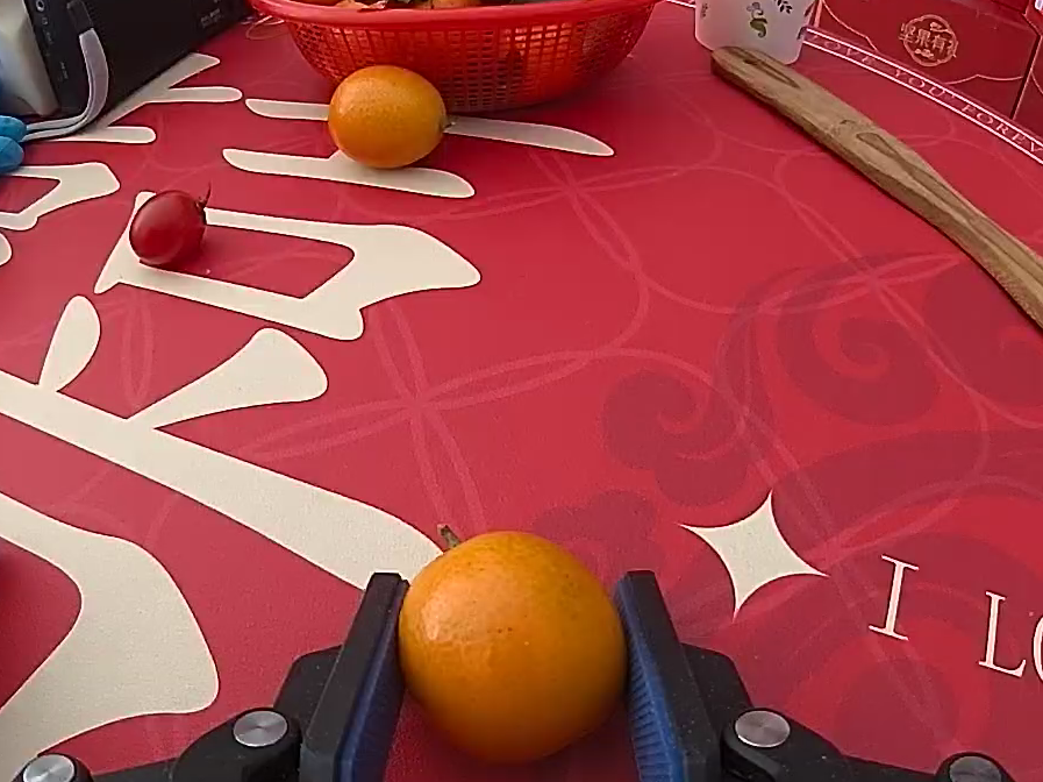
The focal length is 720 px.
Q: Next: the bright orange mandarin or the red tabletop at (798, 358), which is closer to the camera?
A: the bright orange mandarin
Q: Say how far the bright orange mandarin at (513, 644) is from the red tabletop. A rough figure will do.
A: 4in
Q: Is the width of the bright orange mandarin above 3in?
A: nope
